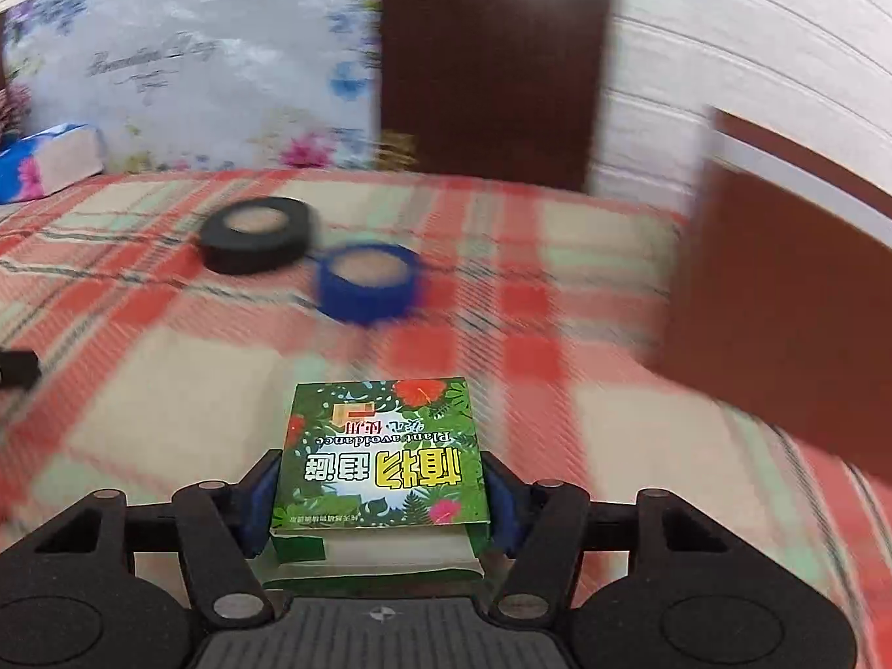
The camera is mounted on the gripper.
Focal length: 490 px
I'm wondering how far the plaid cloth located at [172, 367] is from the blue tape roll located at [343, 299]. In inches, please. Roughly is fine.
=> 3 in
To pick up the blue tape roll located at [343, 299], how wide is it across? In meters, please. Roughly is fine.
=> 0.05 m
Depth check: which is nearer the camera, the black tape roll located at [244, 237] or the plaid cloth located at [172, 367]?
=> the plaid cloth
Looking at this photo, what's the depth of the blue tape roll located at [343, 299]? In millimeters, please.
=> 230 mm
